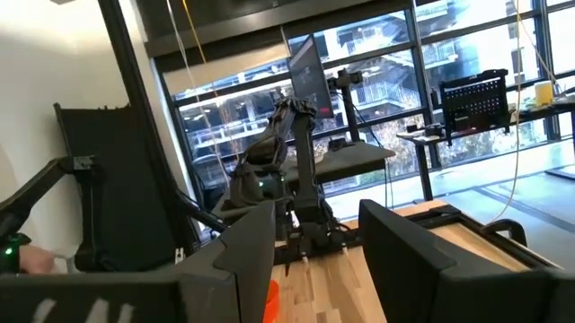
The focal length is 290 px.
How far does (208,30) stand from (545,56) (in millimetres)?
4134

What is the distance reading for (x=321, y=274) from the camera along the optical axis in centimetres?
69.2

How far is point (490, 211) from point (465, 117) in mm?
1029

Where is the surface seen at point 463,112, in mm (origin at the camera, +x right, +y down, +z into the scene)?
(1354, -392, 2308)

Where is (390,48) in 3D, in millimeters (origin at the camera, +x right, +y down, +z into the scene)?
(1183, -1372, 3529)

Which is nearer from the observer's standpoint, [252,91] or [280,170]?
[280,170]

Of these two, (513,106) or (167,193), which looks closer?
(167,193)

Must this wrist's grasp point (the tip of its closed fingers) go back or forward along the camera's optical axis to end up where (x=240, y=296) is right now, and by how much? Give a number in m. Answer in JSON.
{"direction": "back", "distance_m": 0.048}

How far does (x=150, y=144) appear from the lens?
73.0 cm

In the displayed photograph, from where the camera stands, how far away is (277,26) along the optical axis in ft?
11.739

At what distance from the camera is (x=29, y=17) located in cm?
277.9

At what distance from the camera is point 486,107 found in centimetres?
230.4

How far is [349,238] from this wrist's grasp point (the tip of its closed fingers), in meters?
0.741

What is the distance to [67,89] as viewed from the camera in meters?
3.006

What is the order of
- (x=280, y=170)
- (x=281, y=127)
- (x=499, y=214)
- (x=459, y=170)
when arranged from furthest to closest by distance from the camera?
1. (x=459, y=170)
2. (x=499, y=214)
3. (x=281, y=127)
4. (x=280, y=170)

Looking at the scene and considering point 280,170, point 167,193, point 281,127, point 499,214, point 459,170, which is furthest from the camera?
point 459,170

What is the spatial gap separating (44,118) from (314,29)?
2976 millimetres

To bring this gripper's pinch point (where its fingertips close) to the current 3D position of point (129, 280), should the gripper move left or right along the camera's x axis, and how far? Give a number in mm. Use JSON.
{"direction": "left", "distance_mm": 30}

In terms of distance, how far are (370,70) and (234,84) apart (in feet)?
5.534

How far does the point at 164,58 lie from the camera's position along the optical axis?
3647 millimetres

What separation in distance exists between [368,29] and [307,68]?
2667mm

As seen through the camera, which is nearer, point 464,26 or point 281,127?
point 281,127

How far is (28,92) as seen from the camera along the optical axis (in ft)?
8.447

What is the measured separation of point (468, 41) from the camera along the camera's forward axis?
3522mm

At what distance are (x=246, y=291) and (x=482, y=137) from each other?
414.0cm

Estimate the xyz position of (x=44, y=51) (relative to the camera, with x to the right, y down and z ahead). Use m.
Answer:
(-2.436, -1.082, 2.835)

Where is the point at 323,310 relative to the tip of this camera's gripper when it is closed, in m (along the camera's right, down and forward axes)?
(0.050, 0.273, 0.460)
